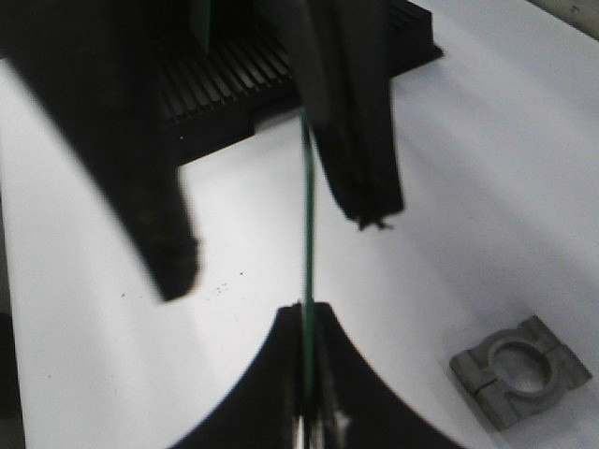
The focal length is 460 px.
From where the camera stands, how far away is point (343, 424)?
0.066 m

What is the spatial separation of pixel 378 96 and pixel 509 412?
200mm

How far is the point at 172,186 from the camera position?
0.270 ft

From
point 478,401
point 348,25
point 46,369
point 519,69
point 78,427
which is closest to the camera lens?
point 348,25

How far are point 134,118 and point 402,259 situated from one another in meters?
0.235

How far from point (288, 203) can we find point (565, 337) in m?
0.180

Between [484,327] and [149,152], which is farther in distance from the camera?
[484,327]

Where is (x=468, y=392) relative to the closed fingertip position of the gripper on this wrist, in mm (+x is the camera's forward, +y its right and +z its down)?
(114, 82, 57)

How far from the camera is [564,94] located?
1.148 ft

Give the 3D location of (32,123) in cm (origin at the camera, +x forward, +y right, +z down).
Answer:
(41.1, -23.4, -8.0)

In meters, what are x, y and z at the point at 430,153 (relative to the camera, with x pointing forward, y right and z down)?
(0.332, 0.096, -0.043)

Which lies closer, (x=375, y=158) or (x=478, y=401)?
(x=375, y=158)

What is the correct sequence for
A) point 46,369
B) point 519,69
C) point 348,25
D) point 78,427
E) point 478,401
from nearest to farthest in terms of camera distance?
point 348,25 → point 478,401 → point 78,427 → point 46,369 → point 519,69

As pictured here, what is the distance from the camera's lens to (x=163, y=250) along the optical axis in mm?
87

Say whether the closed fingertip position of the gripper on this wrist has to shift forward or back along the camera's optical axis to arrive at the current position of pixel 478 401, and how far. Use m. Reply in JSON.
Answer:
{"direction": "forward", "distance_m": 0.110}

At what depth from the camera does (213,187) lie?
338 millimetres

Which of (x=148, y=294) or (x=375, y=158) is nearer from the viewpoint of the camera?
(x=375, y=158)

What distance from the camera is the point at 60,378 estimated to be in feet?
0.866

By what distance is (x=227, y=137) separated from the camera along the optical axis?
362mm

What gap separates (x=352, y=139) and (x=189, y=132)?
0.952 ft

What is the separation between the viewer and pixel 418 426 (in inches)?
2.58

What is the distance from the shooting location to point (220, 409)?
72 millimetres

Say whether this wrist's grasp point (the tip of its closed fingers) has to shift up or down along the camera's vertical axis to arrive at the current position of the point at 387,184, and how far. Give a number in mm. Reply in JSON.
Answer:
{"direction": "up", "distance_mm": 37}

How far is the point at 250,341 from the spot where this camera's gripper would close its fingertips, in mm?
155

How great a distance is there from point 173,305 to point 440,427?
0.535 ft

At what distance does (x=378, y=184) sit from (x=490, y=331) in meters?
0.206

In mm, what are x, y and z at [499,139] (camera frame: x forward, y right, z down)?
(331, 144, -53)
